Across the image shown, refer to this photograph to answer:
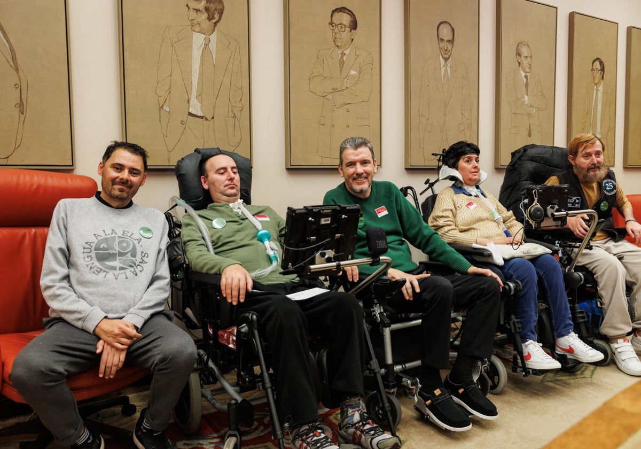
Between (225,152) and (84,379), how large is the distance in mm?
1323

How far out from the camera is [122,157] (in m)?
2.04

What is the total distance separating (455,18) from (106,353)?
3.40 meters

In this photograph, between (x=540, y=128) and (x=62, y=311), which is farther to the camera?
(x=540, y=128)

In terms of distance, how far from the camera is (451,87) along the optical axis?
3.71 m

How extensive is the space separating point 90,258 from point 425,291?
144 centimetres

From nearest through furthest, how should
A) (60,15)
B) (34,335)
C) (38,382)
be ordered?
(38,382) < (34,335) < (60,15)

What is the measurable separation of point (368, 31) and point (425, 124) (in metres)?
0.79

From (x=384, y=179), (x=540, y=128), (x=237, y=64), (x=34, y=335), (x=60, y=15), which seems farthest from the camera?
(x=540, y=128)

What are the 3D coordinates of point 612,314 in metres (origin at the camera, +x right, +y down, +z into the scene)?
(1.73, 0.53, 2.84)

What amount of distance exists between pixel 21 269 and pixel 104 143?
827 millimetres

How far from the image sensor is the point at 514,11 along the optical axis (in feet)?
13.1

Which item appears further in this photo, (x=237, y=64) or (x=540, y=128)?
(x=540, y=128)

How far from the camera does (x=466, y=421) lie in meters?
2.00

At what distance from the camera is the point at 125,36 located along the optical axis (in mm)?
2551

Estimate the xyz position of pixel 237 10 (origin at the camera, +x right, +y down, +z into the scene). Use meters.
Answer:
(-0.49, -1.27, 2.84)

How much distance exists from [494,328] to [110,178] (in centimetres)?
185

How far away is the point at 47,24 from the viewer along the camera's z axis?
7.75 feet

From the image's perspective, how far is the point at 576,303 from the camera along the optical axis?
2.80m

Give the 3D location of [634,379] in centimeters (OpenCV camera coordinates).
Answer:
(170, 84, 260)

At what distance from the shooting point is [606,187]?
333 cm

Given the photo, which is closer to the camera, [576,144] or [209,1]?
[209,1]

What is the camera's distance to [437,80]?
11.9 feet
